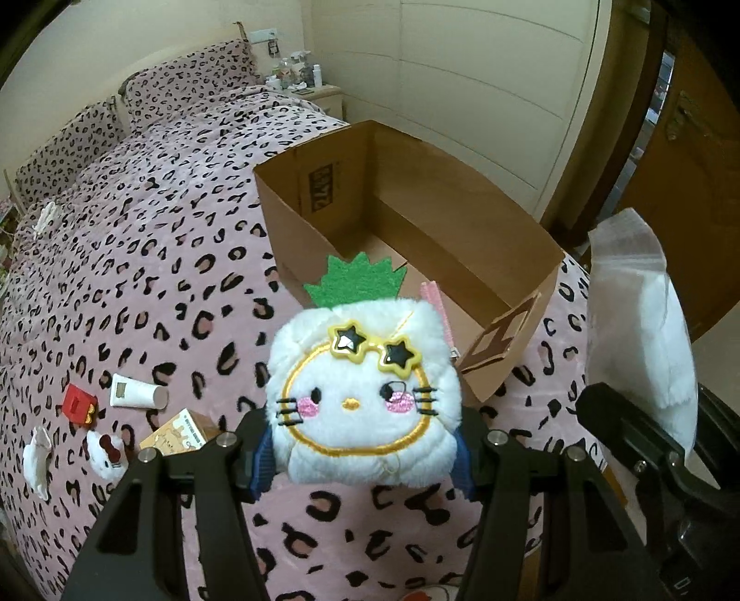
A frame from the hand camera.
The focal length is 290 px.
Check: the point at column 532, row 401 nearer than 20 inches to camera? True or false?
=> True
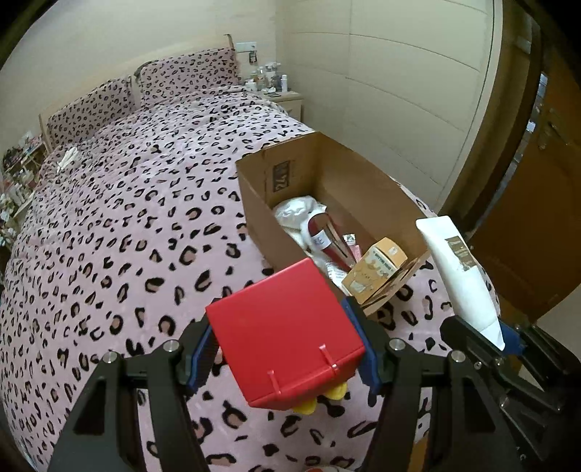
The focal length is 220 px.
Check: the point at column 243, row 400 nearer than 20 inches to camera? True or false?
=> True
